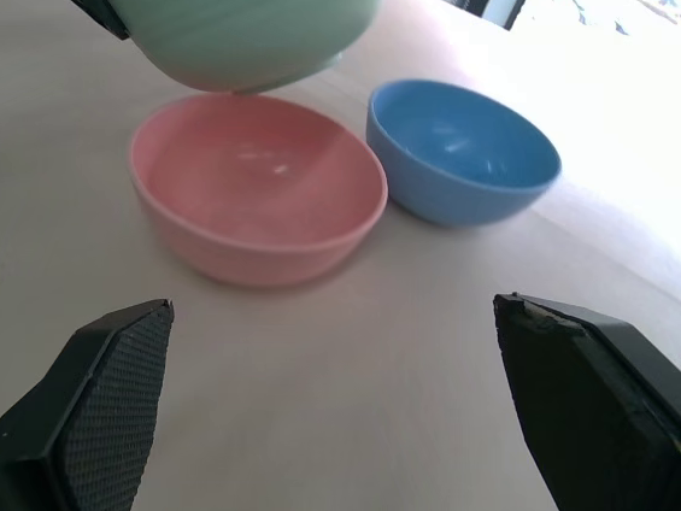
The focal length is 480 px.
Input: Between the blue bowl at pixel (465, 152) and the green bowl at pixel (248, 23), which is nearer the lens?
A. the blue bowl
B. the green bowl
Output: B
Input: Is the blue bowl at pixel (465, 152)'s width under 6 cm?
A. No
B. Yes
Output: A
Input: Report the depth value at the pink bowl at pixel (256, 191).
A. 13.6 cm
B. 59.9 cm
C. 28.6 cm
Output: C
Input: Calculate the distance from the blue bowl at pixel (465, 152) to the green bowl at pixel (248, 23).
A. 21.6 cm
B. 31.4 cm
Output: A
